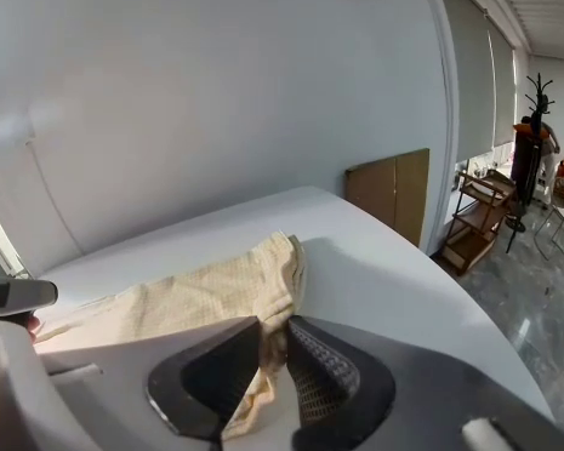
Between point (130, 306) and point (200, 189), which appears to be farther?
point (200, 189)

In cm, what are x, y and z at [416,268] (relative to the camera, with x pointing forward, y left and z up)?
(18.1, -15.5, -4.9)

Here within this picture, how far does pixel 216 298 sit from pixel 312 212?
23.2cm

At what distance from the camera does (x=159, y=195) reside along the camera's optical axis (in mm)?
503

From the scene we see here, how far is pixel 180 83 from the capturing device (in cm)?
39.8

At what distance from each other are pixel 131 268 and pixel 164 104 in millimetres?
445

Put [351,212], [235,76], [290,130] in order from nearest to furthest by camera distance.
[351,212] → [235,76] → [290,130]

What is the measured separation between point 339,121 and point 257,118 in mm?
294

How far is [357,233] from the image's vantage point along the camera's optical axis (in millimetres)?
264

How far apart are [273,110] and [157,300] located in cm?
56.9

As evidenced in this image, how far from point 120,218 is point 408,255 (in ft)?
2.442

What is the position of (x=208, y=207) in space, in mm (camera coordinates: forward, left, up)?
(569, 241, 58)

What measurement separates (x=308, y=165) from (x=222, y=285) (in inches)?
20.71

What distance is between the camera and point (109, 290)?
0.260 meters

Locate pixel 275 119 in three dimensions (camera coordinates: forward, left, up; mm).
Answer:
(528, 17, 332)

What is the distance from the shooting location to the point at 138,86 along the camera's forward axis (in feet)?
1.181

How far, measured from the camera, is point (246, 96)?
473mm

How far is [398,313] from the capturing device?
5.69 inches

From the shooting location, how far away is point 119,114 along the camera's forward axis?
371mm

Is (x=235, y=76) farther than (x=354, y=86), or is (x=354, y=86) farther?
(x=354, y=86)

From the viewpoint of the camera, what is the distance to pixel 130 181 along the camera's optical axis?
1.491 ft

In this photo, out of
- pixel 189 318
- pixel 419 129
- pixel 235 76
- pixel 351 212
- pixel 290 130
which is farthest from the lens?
pixel 419 129

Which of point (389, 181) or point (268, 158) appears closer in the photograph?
point (268, 158)
